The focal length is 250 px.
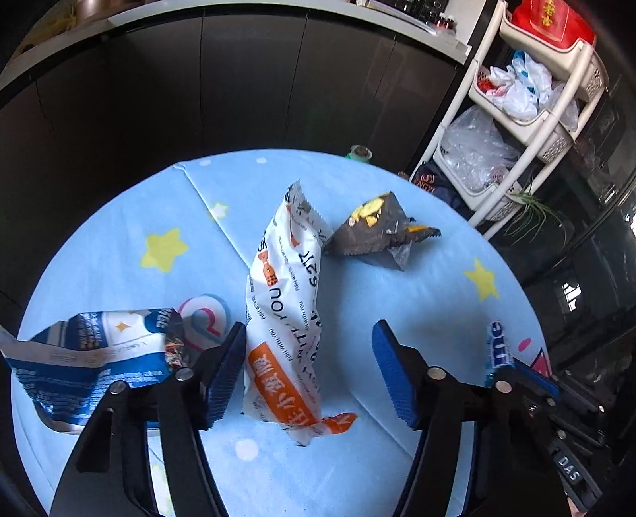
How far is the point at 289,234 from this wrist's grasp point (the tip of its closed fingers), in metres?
0.05

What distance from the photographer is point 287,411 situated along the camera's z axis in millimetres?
92

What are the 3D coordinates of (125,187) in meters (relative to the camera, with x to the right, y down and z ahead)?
(-0.688, -0.294, 0.673)

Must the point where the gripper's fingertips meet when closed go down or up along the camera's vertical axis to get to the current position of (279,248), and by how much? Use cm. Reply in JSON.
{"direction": "up", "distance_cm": 4.5}

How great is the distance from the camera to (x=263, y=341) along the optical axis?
4.17 inches

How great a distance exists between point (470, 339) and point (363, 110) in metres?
0.88

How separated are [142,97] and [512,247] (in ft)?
4.51

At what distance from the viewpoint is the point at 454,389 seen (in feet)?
0.21

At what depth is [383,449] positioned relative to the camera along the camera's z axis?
0.12m

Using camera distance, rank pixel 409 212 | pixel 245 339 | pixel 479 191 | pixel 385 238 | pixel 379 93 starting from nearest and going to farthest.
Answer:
pixel 245 339 < pixel 385 238 < pixel 409 212 < pixel 479 191 < pixel 379 93

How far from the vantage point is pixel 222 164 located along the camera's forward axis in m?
0.21

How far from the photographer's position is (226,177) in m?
0.20

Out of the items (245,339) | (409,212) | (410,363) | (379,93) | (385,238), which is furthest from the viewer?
(379,93)

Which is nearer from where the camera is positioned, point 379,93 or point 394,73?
point 394,73

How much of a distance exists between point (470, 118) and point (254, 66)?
72.9 centimetres

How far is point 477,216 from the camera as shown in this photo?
605 mm

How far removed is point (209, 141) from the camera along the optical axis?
73.1 cm

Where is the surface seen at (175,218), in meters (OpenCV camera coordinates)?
(-0.109, -0.039, 0.172)

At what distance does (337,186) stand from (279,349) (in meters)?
0.17

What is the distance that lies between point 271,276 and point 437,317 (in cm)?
13.5

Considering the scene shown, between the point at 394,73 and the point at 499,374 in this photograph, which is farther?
the point at 394,73

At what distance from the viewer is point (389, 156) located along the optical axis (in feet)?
3.27

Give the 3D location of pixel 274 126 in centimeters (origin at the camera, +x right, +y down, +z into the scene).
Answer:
(-13.3, -50.0, 75.9)

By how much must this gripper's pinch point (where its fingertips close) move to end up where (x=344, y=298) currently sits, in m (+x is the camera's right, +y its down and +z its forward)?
(0.022, -0.013, 0.036)

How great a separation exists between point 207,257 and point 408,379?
0.477ft

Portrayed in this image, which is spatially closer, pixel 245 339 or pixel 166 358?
pixel 166 358

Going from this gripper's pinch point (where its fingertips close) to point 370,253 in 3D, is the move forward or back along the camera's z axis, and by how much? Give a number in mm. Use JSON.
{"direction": "forward", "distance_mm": 34}
